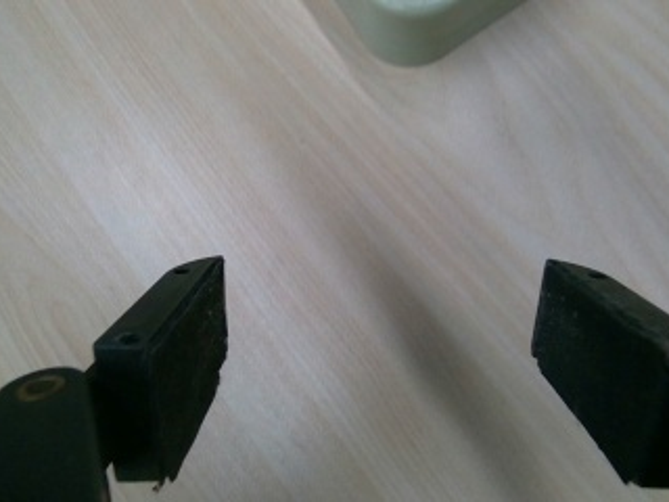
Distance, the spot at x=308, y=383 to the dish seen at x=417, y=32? Close to 124 mm.
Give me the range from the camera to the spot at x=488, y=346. Maybe 158 mm.
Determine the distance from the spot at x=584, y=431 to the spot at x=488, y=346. The distance is about 43 mm.
